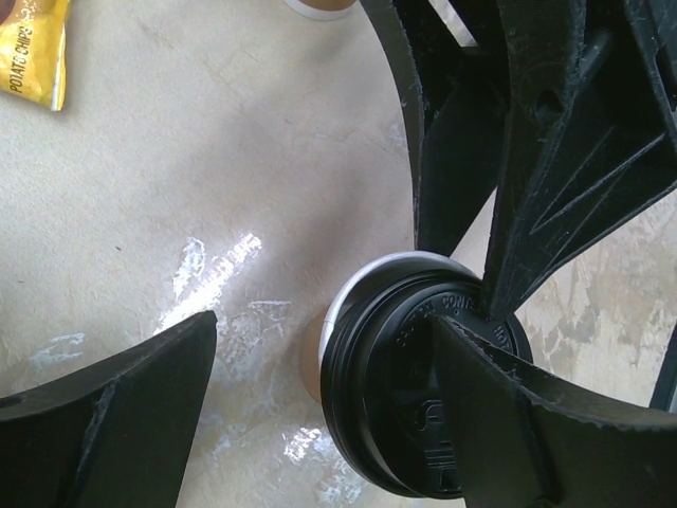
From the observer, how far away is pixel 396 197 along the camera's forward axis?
0.28 m

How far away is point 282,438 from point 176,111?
0.20 metres

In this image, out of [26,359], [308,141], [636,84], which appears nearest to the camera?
[636,84]

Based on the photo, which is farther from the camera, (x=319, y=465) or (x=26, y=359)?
(x=319, y=465)

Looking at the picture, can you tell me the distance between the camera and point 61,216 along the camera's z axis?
21.2cm

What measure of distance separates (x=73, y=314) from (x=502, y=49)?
0.739ft

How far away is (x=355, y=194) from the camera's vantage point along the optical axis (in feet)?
0.90

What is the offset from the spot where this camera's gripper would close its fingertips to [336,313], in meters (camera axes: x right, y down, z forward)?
(0.005, -0.003, 0.010)

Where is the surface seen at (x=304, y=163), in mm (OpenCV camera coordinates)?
(-26, -60, 265)

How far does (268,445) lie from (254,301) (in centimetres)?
7.8

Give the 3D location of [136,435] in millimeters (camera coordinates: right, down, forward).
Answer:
(-46, 40, 91)

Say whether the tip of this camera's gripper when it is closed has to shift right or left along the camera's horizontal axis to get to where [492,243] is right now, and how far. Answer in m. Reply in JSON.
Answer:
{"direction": "right", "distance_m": 0.059}

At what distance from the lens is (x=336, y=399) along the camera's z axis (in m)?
0.15

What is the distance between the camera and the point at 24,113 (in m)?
0.22

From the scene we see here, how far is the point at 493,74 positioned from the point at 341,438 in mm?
150

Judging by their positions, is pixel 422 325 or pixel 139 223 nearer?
pixel 422 325

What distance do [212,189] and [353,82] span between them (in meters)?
0.13

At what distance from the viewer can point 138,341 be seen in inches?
8.30

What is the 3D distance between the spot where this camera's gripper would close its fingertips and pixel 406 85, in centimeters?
9.7

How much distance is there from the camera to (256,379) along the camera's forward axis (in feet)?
0.74

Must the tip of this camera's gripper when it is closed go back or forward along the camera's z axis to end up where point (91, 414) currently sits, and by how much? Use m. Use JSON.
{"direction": "back", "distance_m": 0.074}

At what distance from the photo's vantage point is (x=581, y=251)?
147 mm

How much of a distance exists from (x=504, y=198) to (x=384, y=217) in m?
0.14

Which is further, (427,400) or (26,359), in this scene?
(26,359)

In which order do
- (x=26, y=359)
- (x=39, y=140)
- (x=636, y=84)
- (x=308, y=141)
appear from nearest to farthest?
(x=636, y=84)
(x=26, y=359)
(x=39, y=140)
(x=308, y=141)

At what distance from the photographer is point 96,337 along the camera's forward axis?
205 mm

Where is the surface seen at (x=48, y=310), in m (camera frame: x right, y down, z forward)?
(-0.146, 0.026, 0.200)
